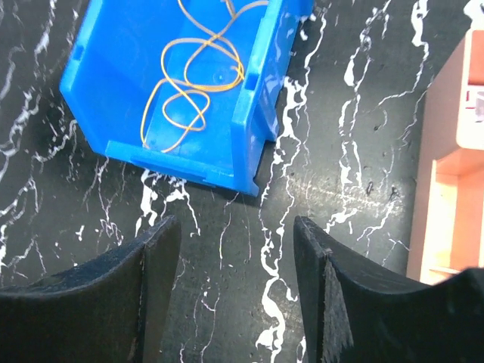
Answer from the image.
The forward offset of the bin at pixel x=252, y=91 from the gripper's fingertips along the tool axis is 10 cm.
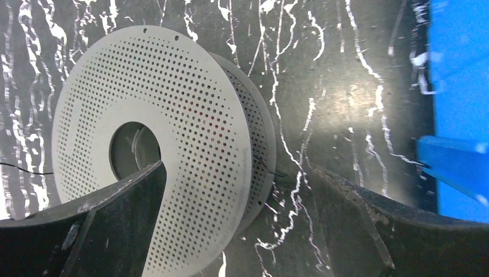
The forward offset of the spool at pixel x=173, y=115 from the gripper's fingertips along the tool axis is 4 cm.
